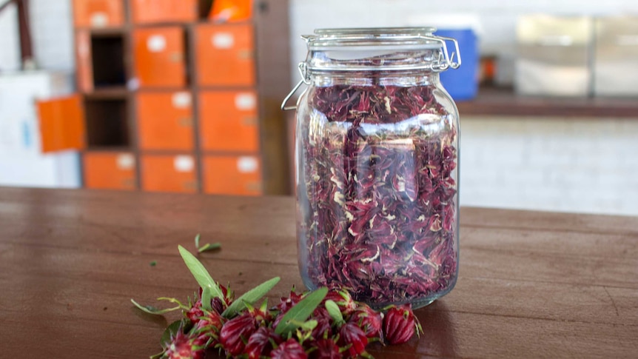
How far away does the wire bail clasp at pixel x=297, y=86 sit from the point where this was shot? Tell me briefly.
The depth is 88.4 cm.
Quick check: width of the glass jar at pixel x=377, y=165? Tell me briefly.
11.7 cm or so.
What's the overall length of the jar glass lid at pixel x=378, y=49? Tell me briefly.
Best guess, 10.8 cm.
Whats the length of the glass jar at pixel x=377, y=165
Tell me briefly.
I'd put the glass jar at pixel x=377, y=165 at 20.2 cm.
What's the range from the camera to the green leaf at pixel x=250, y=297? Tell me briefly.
Estimated at 79.0 cm.
